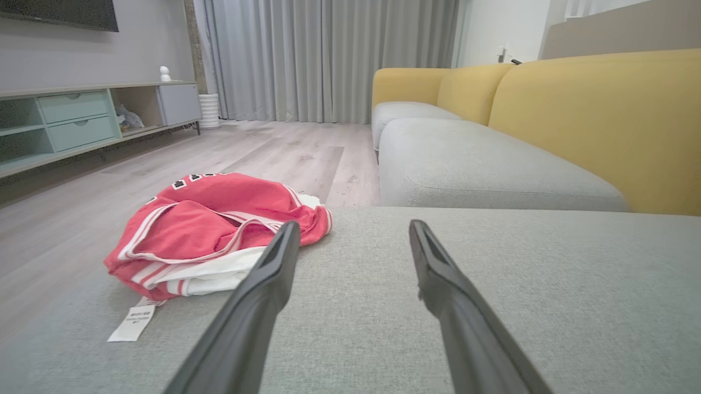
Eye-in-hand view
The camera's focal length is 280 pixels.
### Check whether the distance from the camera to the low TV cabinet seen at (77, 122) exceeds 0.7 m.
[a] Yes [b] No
[a] Yes

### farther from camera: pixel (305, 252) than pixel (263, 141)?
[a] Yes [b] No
[b] No

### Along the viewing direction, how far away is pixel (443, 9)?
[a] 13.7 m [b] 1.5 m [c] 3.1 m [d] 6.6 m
[c] 3.1 m

